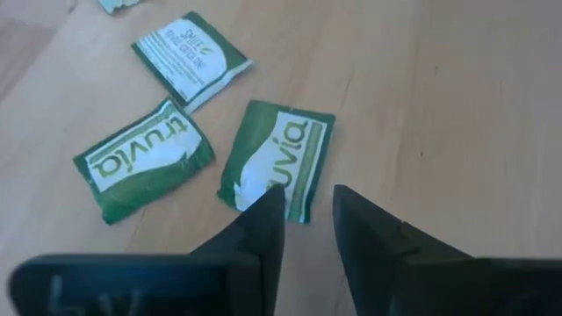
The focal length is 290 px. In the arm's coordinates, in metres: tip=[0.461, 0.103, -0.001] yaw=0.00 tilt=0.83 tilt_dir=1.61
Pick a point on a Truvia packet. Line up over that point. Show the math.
Truvia packet: at (279, 147)
Where the gripper would land: (307, 206)
Offset right in the image ≈ -0.011 m
Offset up in the image ≈ 0.024 m
Image right, in the arm's axes = (cos(yaw), sin(yaw)) = (cos(0.00), sin(0.00)) = (1.000, 0.000)
Image up, in the arm's axes = (-sin(yaw), cos(yaw)) = (0.000, 1.000)
Move = offset right × image right + offset up × image up = -0.011 × (1.000, 0.000) + 0.024 × (0.000, 1.000) = (-0.011, 0.024) m
Target = tip + move = (0.461, 0.103) + (-0.011, 0.024) = (0.450, 0.127) m
Distance to move = √((-0.011)² + 0.024²) = 0.026 m
Lined up to begin with (within 0.02 m)? 0.026 ≥ 0.02, so no
